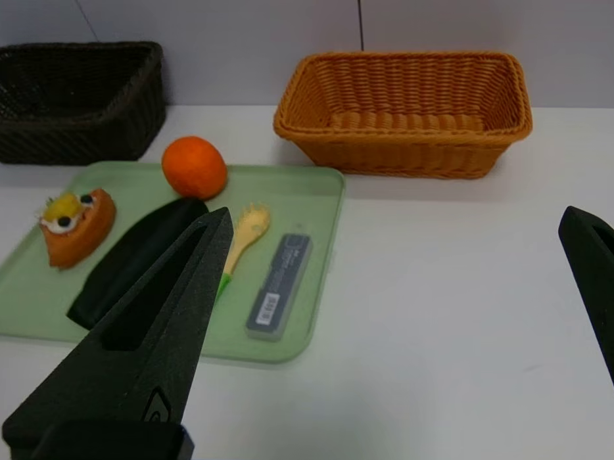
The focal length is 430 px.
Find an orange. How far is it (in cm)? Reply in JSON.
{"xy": [192, 160], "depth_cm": 49.0}
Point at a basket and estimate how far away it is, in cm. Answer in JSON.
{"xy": [390, 114], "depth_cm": 62.4}
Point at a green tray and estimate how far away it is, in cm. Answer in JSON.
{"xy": [20, 304], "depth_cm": 45.5}
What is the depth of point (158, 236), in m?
0.453
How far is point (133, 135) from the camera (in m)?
0.583
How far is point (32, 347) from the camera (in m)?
0.422
